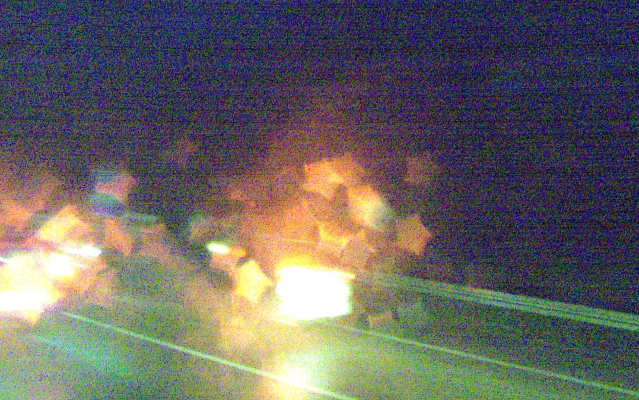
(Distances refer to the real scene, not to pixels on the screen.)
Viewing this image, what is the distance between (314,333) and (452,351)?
2.65 m

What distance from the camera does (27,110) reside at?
34.2 metres

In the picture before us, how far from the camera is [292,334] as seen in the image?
744 centimetres

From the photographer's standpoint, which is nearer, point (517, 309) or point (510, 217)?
point (517, 309)

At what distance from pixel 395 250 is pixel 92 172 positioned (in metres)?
11.1

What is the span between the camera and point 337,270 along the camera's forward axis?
7469mm

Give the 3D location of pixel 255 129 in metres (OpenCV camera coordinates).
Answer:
(-3.68, -3.85, 33.82)

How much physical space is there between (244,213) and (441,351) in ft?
56.7

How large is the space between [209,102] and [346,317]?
26258mm

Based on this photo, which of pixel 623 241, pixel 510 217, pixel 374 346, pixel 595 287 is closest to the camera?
pixel 374 346

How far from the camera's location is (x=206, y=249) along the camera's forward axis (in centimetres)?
843

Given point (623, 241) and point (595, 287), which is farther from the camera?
point (623, 241)

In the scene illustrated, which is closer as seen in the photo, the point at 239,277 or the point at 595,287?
the point at 239,277

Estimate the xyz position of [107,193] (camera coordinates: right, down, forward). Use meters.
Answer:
(-7.35, -0.21, 20.34)

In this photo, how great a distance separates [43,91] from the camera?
35071 mm

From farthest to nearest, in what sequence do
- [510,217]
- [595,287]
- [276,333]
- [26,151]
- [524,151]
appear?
[26,151] > [510,217] > [524,151] > [595,287] > [276,333]

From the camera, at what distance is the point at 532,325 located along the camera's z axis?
44.9 ft

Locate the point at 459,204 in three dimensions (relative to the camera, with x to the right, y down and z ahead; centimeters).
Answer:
(550, 20, 2295)

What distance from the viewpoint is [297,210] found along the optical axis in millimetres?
22968

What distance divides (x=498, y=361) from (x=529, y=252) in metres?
12.6

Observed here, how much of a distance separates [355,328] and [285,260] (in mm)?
1288

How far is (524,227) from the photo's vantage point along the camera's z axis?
66.8 ft

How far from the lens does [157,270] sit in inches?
346
